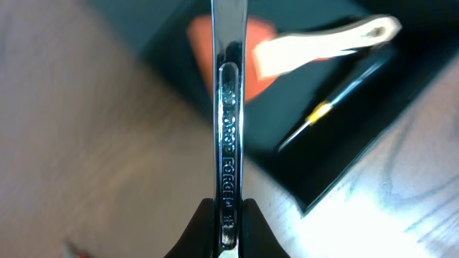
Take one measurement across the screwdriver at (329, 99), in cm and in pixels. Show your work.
Real size ≈ 14.7 cm
Edges: (282, 142), (390, 46)
Size in pixels = √((390 − 282)² + (142 − 46)²) = 144 px
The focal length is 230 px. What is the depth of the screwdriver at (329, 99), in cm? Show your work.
Distance = focal length × real size / size in pixels = 230 × 14.7 / 144 = 23.5 cm
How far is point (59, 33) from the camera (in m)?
0.308
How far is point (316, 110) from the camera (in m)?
0.248
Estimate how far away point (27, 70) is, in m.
0.313
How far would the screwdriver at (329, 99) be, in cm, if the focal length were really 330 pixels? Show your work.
Distance = focal length × real size / size in pixels = 330 × 14.7 / 144 = 33.7 cm
